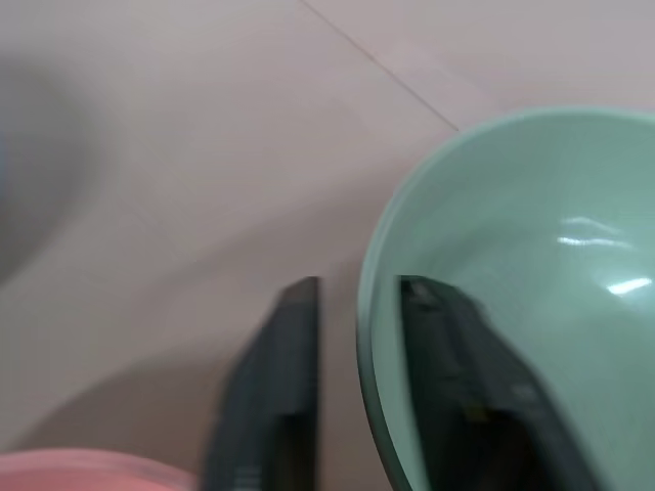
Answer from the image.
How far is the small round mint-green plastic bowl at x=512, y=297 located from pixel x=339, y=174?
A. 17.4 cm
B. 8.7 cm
B

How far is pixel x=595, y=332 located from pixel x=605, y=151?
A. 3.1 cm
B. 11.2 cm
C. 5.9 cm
C

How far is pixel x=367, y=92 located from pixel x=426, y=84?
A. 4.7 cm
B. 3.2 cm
B

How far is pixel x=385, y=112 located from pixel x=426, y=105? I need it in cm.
2.2 cm

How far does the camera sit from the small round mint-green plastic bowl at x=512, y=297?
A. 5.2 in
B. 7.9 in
A

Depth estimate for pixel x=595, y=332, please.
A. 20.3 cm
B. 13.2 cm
B

